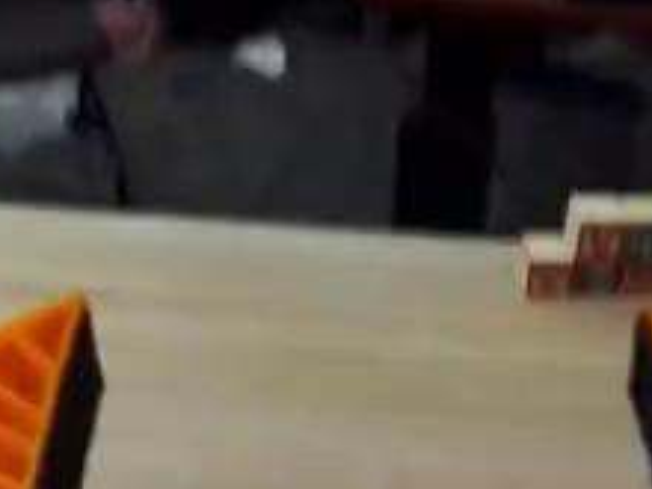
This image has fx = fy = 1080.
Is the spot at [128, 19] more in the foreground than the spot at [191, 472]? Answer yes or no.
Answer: No
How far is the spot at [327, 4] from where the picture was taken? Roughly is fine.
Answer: 3.6 m
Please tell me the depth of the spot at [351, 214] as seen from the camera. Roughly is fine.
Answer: 2.5 m
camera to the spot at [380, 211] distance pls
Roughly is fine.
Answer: 2.5 m
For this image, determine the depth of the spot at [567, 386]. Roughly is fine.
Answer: 0.6 m
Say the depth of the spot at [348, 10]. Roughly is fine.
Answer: 3.5 m
